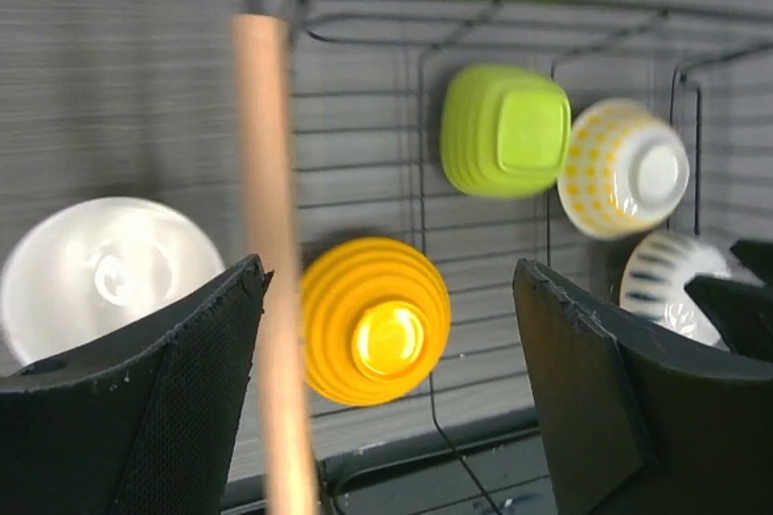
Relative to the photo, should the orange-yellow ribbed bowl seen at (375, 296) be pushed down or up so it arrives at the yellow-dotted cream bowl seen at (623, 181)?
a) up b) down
a) up
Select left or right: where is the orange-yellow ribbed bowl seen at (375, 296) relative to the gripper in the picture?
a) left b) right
a) left
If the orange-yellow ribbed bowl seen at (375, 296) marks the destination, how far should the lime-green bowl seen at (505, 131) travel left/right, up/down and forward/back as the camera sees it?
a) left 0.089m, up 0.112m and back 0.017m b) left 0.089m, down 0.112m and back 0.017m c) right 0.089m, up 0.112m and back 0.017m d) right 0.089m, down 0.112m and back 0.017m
b) left 0.089m, down 0.112m and back 0.017m
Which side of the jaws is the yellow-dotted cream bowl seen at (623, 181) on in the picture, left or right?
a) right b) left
a) right
